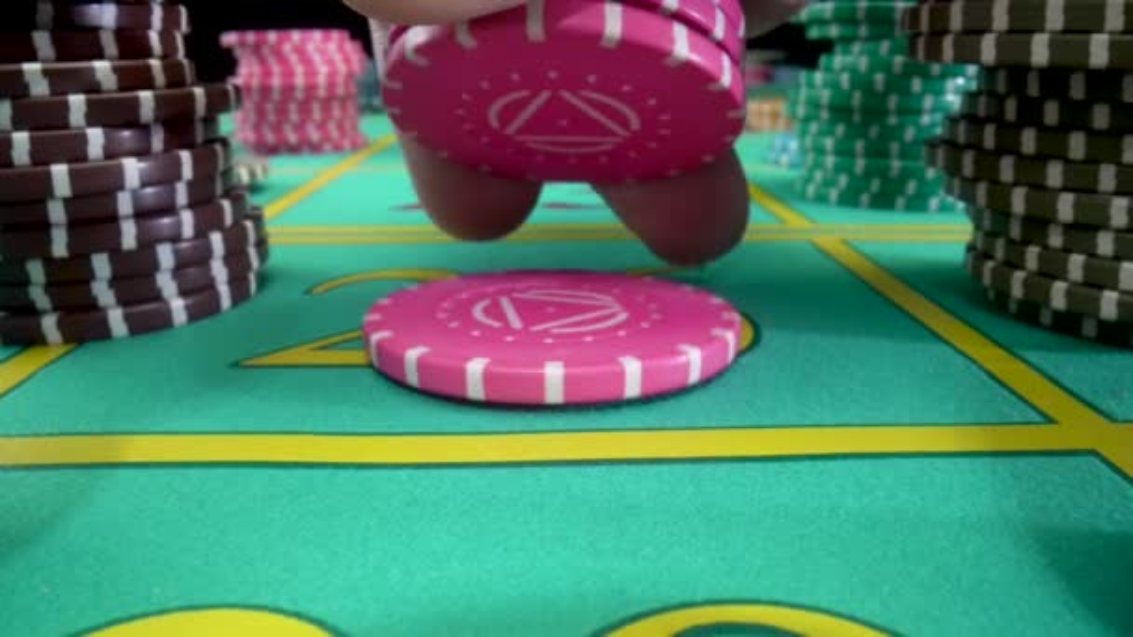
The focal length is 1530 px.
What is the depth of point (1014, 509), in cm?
17.0
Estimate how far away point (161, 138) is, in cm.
21.2
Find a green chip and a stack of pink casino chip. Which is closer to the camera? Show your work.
Green chip: at (882, 82), depth ≈ 29.5 cm
Stack of pink casino chip: at (297, 90), depth ≈ 40.1 cm
Comparison: 29.5 < 40.1
Answer: green chip
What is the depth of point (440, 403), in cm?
19.0
